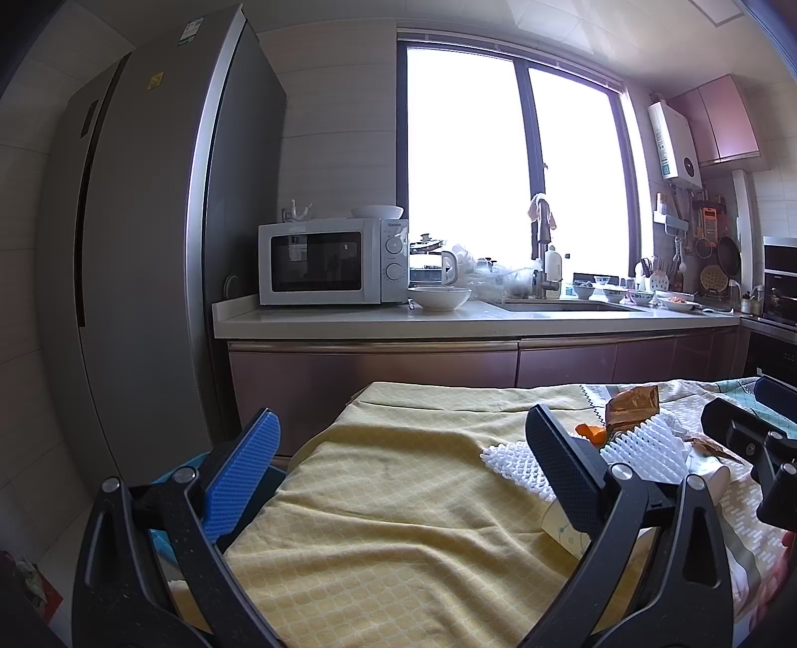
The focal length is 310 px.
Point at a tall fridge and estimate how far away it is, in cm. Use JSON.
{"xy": [159, 194], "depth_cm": 50.3}
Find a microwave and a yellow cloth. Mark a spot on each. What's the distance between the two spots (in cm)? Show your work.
Microwave: at (325, 259), depth ≈ 84.5 cm
Yellow cloth: at (388, 536), depth ≈ 19.6 cm
Gap across the image ≈ 40.2 cm
Depth gap = 84.5 − 19.6 = 64.9 cm
Distance = √(gap across the image² + depth gap²) = √(40.2² + 64.9²) = 76.3 cm
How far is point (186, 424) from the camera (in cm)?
59.7
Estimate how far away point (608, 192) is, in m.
1.356
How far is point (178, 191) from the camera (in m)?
0.509
